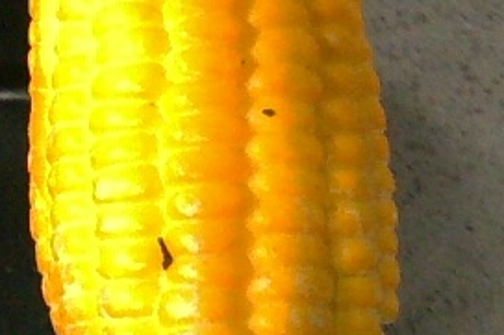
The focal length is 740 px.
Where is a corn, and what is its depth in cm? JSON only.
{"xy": [215, 223], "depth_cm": 7.3}
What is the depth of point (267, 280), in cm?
7.3
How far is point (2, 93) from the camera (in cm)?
24.8
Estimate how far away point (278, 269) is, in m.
0.073
